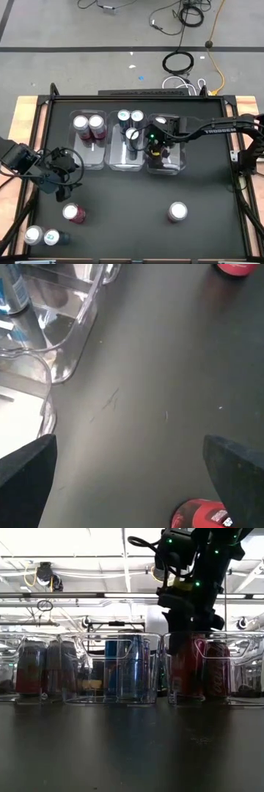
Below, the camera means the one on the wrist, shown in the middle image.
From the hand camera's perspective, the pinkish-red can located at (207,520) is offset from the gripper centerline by 3.8 in down.
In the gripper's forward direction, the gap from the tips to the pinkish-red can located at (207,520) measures 2.2 in.
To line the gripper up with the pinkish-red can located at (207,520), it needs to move 2.6 in to the right.
